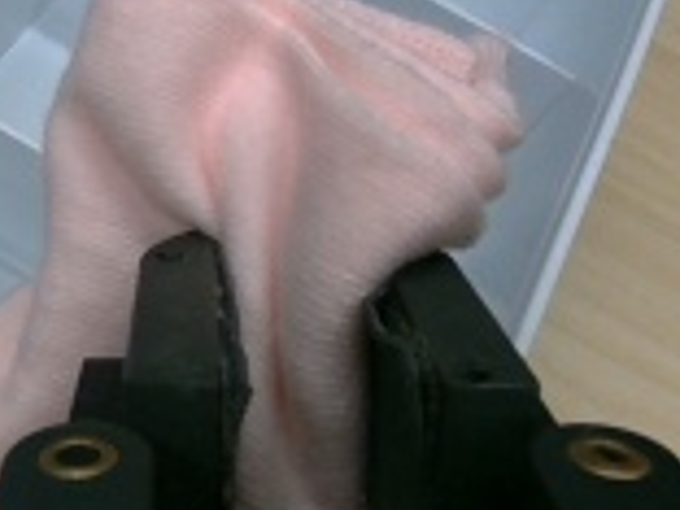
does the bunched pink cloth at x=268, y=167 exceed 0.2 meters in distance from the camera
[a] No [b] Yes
a
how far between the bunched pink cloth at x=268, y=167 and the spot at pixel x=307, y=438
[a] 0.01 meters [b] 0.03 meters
b
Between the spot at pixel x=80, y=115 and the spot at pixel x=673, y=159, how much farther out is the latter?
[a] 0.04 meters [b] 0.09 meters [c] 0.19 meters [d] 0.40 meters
c
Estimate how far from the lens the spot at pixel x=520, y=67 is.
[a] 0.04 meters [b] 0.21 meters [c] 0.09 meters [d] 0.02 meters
b
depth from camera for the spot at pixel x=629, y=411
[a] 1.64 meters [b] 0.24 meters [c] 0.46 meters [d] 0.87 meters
b
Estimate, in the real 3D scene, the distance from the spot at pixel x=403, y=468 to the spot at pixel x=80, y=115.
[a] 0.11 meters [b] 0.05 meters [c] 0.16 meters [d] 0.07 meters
b
